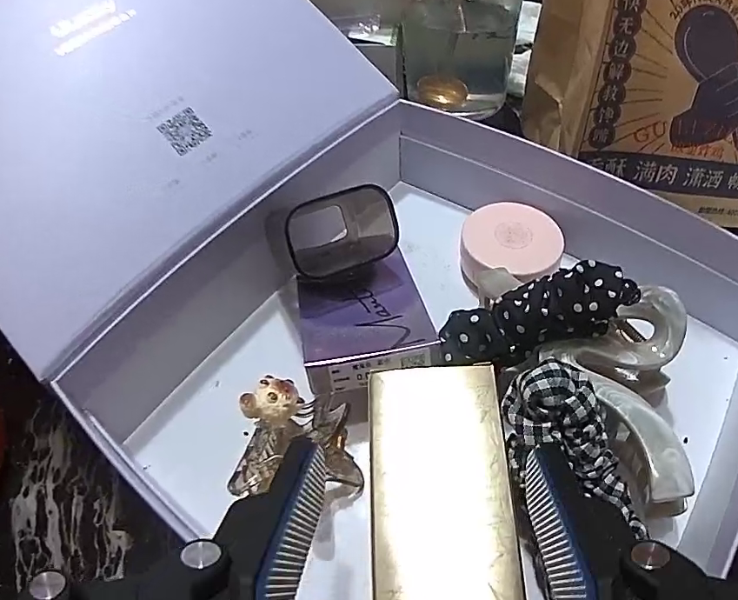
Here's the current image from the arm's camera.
In this image, the depth of the animal clip located at (x=273, y=431) is roughly 18.6 centimetres.
The checked scrunchie located at (x=561, y=421) is at a depth of 16.1 centimetres.
The direct distance between the pink compact located at (x=510, y=237) and the gold box located at (x=446, y=509) works out to 14.1 centimetres.
Looking through the camera, the pink compact located at (x=510, y=237) is about 24.6 centimetres away.
